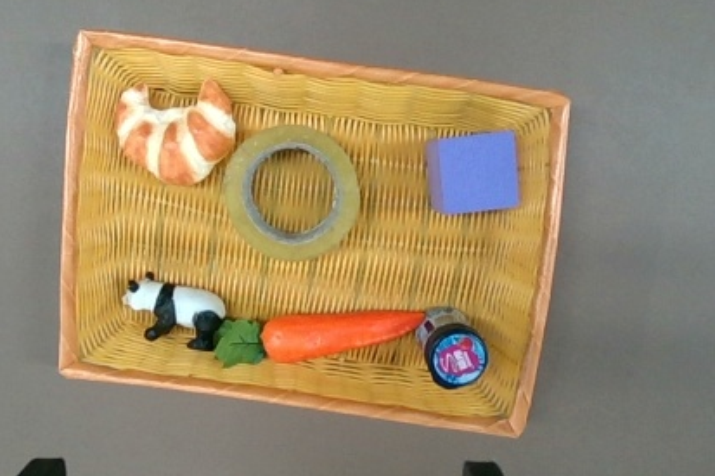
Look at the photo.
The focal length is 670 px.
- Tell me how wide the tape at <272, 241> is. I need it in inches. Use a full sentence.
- To grasp the tape at <272, 241>, the gripper must open about 4.3 inches.
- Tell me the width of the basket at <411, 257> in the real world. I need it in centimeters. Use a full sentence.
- The width across the basket at <411, 257> works out to 28.1 centimeters.
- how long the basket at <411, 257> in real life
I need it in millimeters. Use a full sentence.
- The longest visible dimension of the basket at <411, 257> is 400 millimeters.
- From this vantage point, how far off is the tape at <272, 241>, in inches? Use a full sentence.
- The estimated depth of the tape at <272, 241> from the camera is 22.2 inches.
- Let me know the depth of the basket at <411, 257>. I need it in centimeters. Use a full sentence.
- In camera coordinates, the basket at <411, 257> has a depth of 60.3 centimeters.
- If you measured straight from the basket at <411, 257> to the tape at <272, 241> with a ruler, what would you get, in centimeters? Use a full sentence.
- A straight line from the basket at <411, 257> to the tape at <272, 241> would be 12.9 centimeters long.
